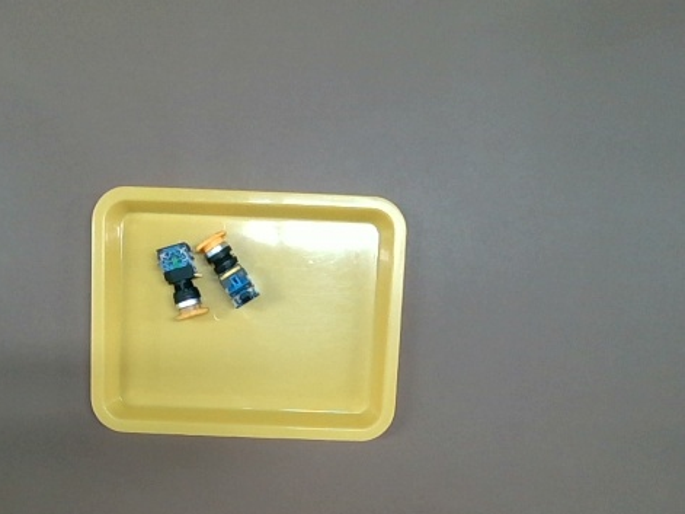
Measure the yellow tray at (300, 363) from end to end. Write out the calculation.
Actual size ≈ 33.1 cm
Edge pixels: (92, 307), (401, 320)
Size in the image = √((401 − 92)² + (320 − 307)²) = 309 px
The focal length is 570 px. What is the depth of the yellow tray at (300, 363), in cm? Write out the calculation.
Distance = focal length × actual size / size in the image = 570 × 33.1 / 309 = 61.1 cm
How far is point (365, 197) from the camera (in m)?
0.595
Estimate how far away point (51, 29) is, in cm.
59.8
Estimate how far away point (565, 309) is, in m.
0.628
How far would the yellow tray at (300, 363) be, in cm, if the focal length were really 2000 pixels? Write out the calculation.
Distance = focal length × actual size / size in the image = 2000 × 33.1 / 309 = 214.2 cm
